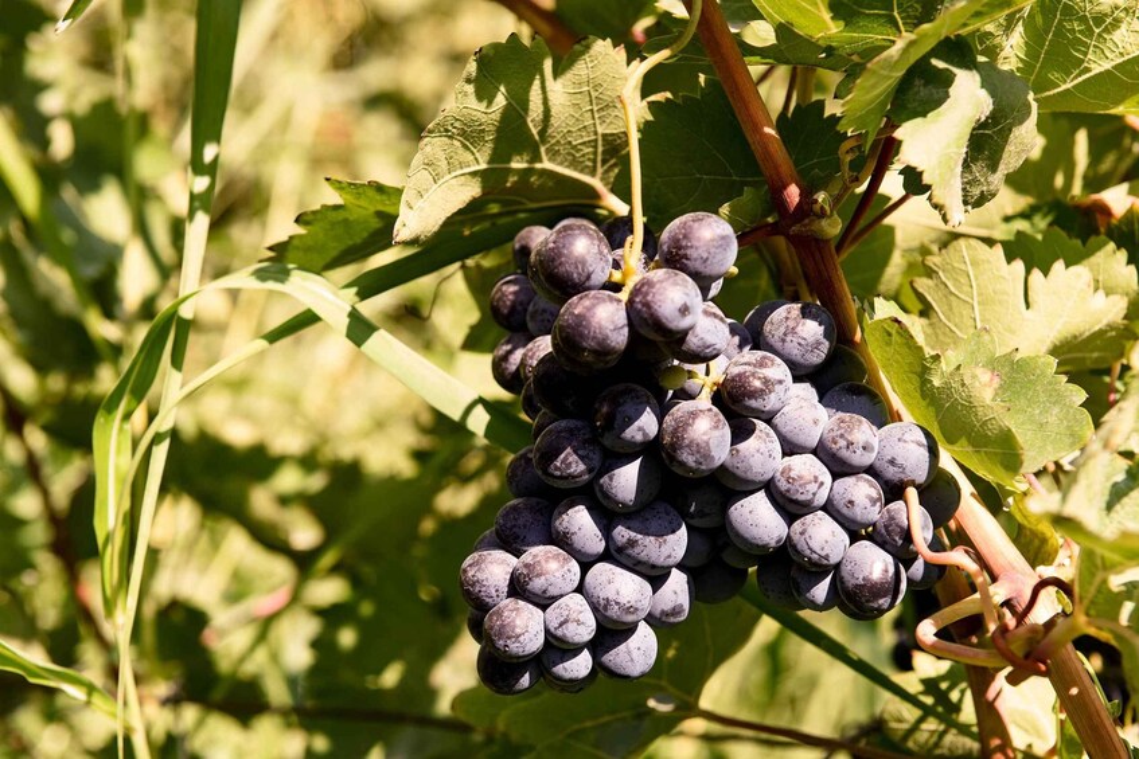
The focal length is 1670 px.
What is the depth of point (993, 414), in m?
0.330
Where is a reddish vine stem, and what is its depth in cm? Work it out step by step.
Location: (869, 191)
Edges: (839, 255), (894, 137)
Span in pixels = √((894 - 839)² + (255 - 137)²) = 130 px
True span ≈ 2.8 cm
Depth = focal length × true span / span in pixels = 1670 × 2.8 / 130 = 36.0 cm
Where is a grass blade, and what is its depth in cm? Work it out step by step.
Location: (850, 658)
Edges: (745, 591), (976, 739)
Span in pixels = √((976 - 745)² + (739 - 591)²) = 274 px
True span ≈ 6.7 cm
Depth = focal length × true span / span in pixels = 1670 × 6.7 / 274 = 40.8 cm
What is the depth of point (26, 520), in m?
0.590
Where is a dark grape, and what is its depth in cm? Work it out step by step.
Location: (570, 262)
Edges: (535, 288), (604, 237)
Span in pixels = √((604 - 535)² + (288 - 237)²) = 86 px
True span ≈ 1.7 cm
Depth = focal length × true span / span in pixels = 1670 × 1.7 / 86 = 33.0 cm
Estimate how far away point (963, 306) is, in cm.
39.3
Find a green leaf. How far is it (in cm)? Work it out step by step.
Location: (619, 697)
Edges: (500, 740), (756, 622)
Span in pixels = √((756 - 500)² + (740 - 622)²) = 282 px
True span ≈ 7.5 cm
Depth = focal length × true span / span in pixels = 1670 × 7.5 / 282 = 44.4 cm
